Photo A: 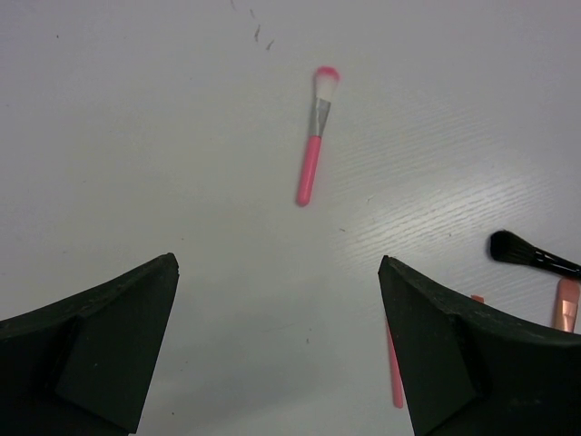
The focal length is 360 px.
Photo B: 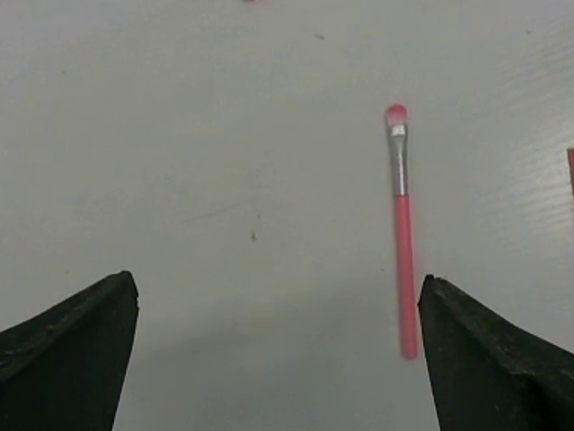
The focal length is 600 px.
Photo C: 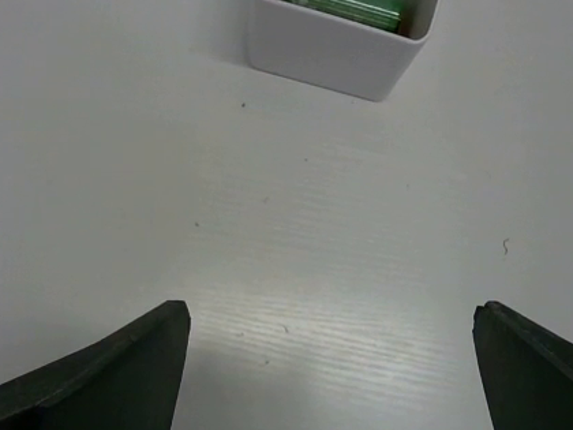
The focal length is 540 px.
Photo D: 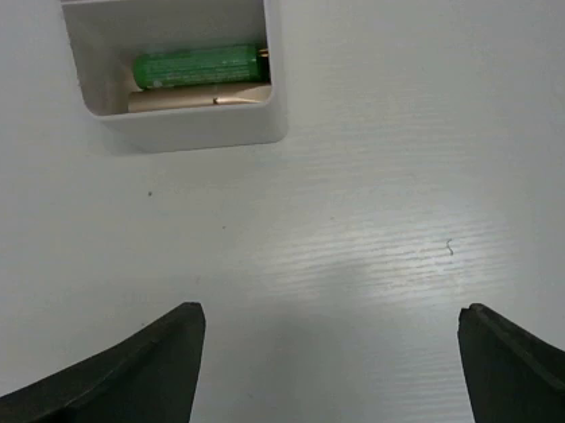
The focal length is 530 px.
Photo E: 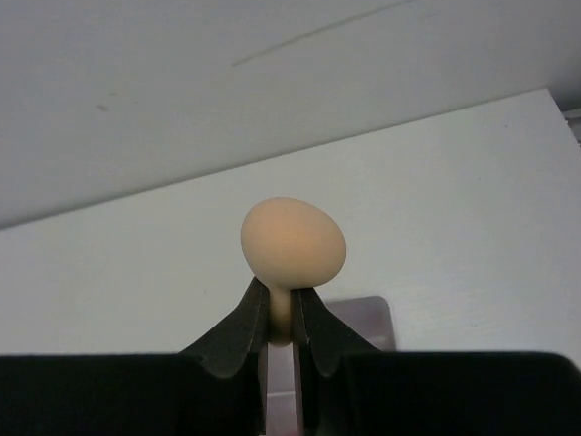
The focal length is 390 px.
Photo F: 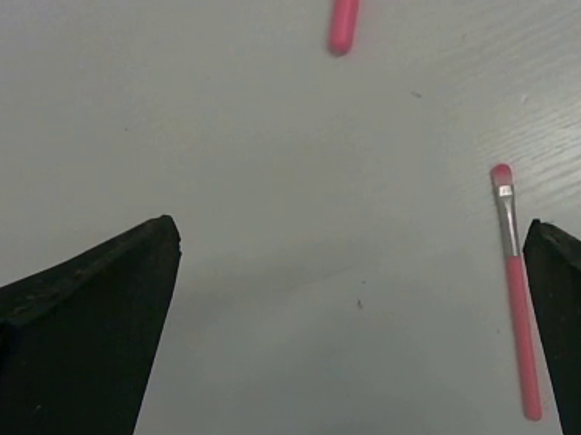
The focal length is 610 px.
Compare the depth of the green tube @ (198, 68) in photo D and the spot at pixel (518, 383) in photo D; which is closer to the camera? the spot at pixel (518, 383) in photo D
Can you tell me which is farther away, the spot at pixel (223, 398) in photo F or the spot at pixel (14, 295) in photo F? the spot at pixel (223, 398) in photo F
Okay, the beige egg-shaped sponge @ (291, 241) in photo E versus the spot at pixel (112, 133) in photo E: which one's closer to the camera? the beige egg-shaped sponge @ (291, 241) in photo E
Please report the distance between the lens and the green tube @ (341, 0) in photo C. 30.8 centimetres
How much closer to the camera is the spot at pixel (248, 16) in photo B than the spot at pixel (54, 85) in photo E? 6.2 centimetres
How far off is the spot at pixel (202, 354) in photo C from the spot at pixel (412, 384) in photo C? 11.9 centimetres
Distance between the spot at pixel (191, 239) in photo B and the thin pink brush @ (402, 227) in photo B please 9.7 centimetres
